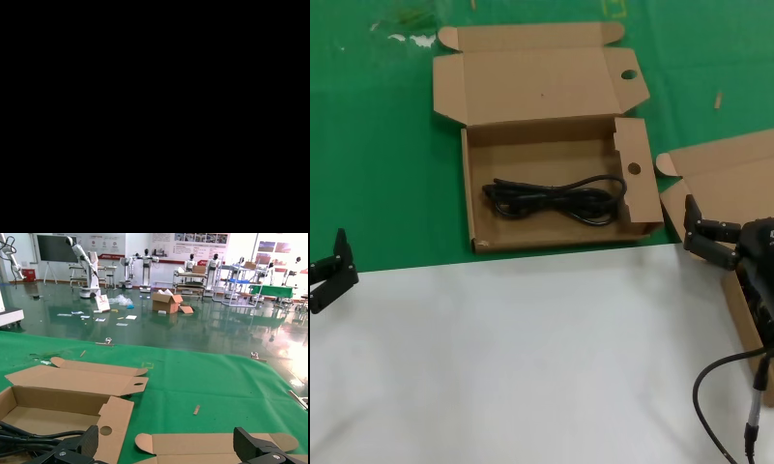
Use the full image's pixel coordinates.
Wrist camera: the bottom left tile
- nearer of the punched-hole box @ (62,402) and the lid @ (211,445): the lid
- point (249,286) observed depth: 15 feet
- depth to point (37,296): 14 feet
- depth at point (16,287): 17 feet
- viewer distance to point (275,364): 7 feet
